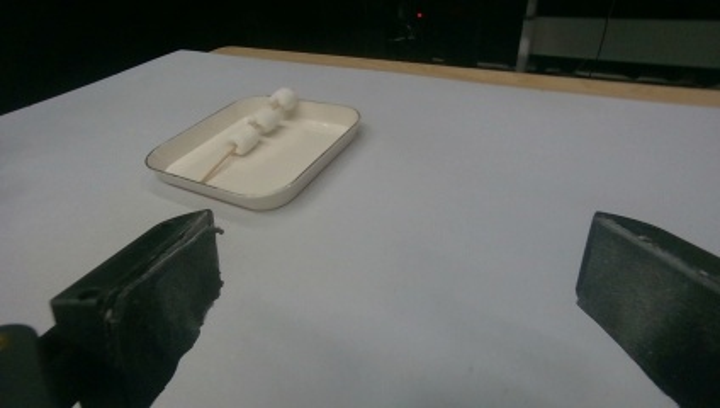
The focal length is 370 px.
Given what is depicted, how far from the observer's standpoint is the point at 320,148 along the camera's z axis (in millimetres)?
330

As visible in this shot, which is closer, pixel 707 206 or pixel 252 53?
pixel 707 206

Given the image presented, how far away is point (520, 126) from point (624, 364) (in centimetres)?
22.1

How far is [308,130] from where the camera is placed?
0.360 m

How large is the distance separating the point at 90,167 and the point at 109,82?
282 mm

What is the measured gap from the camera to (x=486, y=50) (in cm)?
172.2

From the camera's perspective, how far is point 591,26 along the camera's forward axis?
1402 millimetres

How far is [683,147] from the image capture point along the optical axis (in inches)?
11.09

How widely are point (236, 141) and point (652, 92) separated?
0.424 metres

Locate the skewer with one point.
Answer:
[255,131]

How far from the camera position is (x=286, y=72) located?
1.662 feet

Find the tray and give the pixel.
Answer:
[247,192]

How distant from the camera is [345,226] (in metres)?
0.247

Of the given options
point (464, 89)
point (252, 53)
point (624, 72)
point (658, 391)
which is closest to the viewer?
point (658, 391)

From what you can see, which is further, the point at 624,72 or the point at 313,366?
the point at 624,72

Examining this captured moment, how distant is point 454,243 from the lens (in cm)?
22.6

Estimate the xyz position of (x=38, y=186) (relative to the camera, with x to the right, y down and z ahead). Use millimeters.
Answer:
(-286, -16, 327)

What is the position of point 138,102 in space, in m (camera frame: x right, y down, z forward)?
(-0.283, -0.129, 0.470)

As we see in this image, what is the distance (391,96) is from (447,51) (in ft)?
5.301
